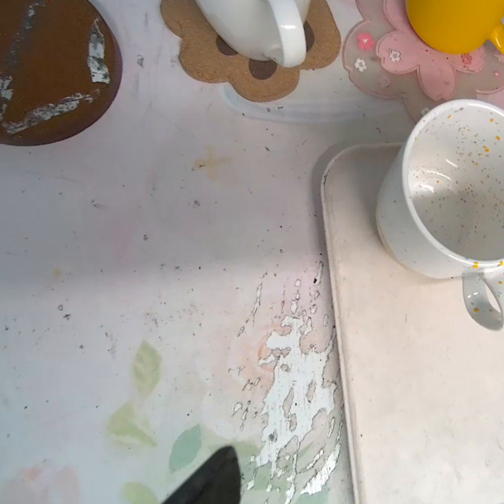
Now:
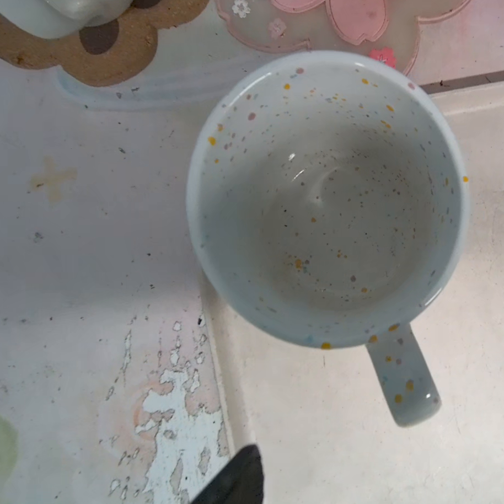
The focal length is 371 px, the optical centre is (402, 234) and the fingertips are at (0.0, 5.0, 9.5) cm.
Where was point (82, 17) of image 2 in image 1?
[271, 55]
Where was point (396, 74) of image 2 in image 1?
out of view
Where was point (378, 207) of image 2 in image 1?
[450, 209]
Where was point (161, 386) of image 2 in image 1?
[282, 328]
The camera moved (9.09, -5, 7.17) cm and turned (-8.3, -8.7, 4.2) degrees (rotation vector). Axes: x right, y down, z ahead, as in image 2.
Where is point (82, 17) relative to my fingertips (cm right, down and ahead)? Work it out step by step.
Same point in image 1: (271, 55)
Lens distortion: small
Without the rotation = (271, 55) rotated by (8.3, 8.7, -4.2) degrees = (309, 2)
Parallax in x = 309 - 82 = 227 px
Pixels from centre = 309 - 402 = -93 px
Depth = (focal length * move right - pixels from centre * move ahead) / parallax = (371 * 9.09 - (-93) * 7.17) / 227 = (3372.39 - (-666.81)) / 227 = 4039.2 / 227 = 17.8 cm
Right of the camera ~ -15.4 cm
Down from the camera ~ -9.8 cm
Offset = (right, down, depth) - fingertips = (-15.4, -9.8, 17.8) - (0.0, 5.0, 9.5) = (-15.4, -14.8, 8.3) cm
Would the fingertips close on that exact spot? no
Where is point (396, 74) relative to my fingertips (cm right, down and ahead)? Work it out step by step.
Same point in image 1: out of view, so can't triangulate
Depth by eye ~ 12.7 cm
Right of the camera ~ -0.2 cm
Down from the camera ~ -5.1 cm
Offset = (right, down, depth) - fingertips = (-0.2, -5.1, 12.7) - (0.0, 5.0, 9.5) = (-0.2, -10.1, 3.2) cm
Would the fingertips close on that exact spot? no
